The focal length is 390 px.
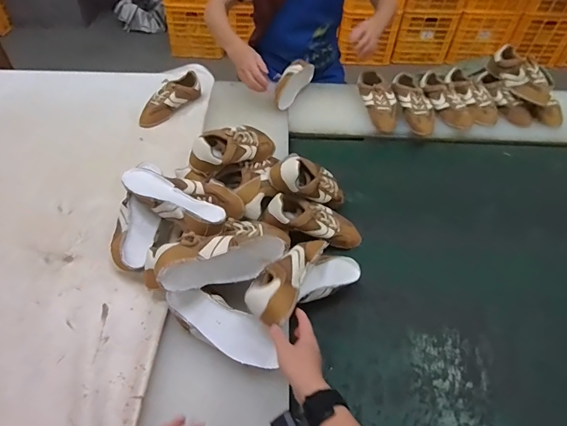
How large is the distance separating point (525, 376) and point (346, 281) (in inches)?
14.52

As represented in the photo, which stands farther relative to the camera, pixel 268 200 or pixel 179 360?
pixel 268 200

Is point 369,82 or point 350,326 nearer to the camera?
point 350,326

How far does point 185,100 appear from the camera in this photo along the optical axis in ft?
3.834

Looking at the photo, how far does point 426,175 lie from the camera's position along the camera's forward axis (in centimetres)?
110.5

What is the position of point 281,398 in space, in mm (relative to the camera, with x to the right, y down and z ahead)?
(-4, 285, 575)

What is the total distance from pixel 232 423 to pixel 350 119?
0.878 metres

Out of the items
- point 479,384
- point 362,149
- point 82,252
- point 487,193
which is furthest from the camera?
point 362,149

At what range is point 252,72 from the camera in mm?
1130

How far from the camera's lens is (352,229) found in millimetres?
912

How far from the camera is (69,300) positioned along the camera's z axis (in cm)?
70.1

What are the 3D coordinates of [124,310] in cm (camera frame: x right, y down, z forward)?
(-29.8, 18.3, 69.2)

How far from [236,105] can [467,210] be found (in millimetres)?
682

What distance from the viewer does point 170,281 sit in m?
0.581

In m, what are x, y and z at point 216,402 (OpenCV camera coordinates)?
(-0.107, 0.301, 0.587)

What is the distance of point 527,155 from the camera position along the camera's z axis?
3.844ft

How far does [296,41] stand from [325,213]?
87.0cm

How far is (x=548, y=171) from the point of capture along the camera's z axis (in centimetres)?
111.0

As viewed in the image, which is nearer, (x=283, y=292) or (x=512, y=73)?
(x=283, y=292)

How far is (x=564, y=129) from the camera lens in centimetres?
119.9

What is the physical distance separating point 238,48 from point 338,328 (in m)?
0.847

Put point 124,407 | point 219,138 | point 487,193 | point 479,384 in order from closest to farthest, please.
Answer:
point 124,407
point 479,384
point 219,138
point 487,193

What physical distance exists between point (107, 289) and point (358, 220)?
590 millimetres
